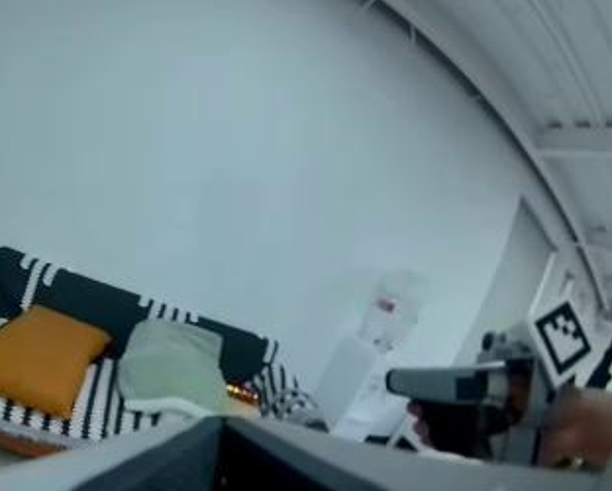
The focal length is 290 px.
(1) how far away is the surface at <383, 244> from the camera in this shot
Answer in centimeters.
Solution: approximately 219.3 centimeters
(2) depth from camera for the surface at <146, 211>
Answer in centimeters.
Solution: approximately 145.7 centimeters
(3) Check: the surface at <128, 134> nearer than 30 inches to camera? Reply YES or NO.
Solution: NO
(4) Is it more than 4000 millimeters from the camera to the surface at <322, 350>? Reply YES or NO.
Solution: NO
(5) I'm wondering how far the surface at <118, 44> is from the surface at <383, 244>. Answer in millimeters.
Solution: approximately 2094 millimeters
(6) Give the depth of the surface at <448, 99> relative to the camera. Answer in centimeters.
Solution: approximately 229.5 centimeters
